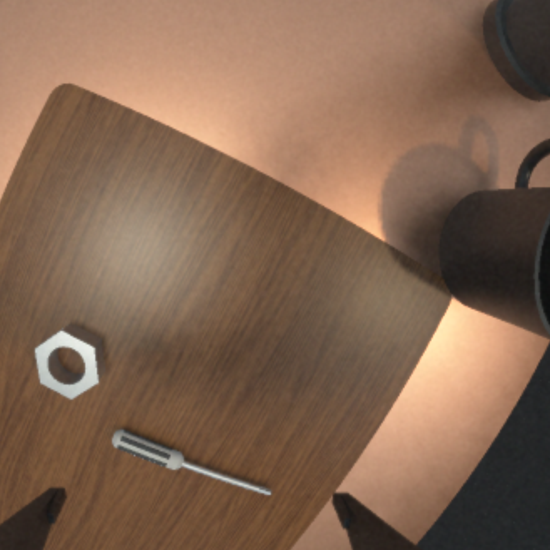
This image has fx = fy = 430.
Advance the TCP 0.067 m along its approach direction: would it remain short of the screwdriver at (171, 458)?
Yes
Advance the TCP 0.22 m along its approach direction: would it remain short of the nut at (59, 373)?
No
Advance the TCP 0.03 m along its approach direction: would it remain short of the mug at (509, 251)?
Yes
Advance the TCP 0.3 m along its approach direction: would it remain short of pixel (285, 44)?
No
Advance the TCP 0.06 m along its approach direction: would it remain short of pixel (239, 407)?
Yes
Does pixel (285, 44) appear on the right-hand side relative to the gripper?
Yes
